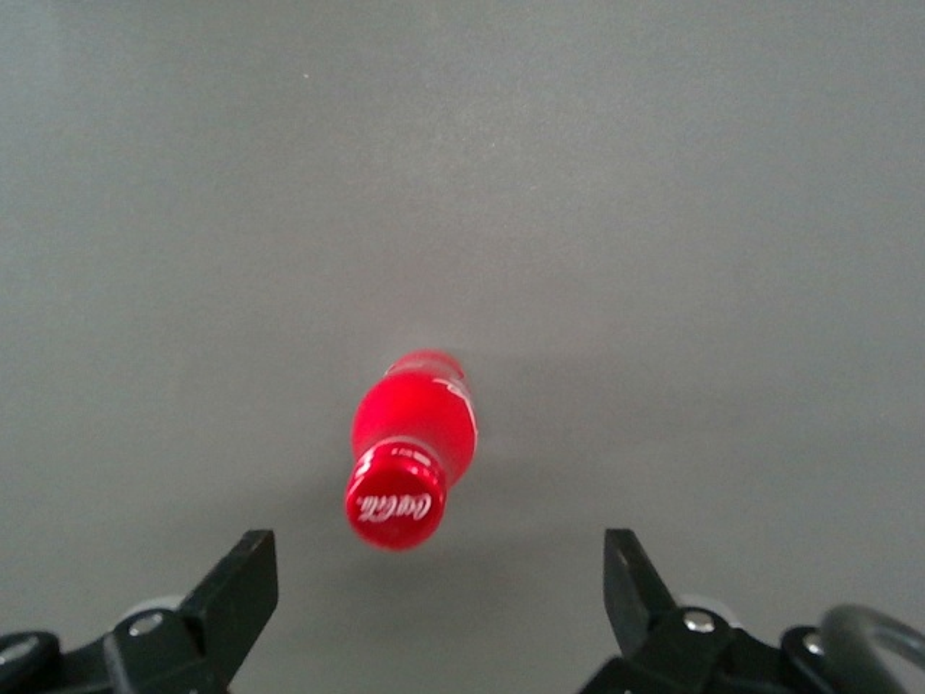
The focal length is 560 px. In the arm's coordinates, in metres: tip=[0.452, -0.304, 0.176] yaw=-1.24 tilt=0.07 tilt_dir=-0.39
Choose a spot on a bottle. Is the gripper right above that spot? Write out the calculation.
Bottle: at (408, 459)
Going straight down, the gripper lands at: (434, 538)
Offset right in the picture ≈ -0.007 m
Offset up in the picture ≈ 0.023 m
Picture right, in the arm's axes = (cos(yaw), sin(yaw)) = (cos(-1.24), sin(-1.24)) = (0.325, -0.946)
Picture up, in the arm's axes = (-sin(yaw), cos(yaw)) = (0.946, 0.325)
Move = offset right · picture right + offset up · picture up = -0.007 · (0.325, -0.946) + 0.023 · (0.946, 0.325) = (0.019, 0.014) m
Target = tip + move = (0.452, -0.304) + (0.019, 0.014) = (0.471, -0.290) m
Length of the move = √(0.019² + 0.014²) = 0.024 m
Lined up (within 0.02 m)? 0.024 ≥ 0.02, so no
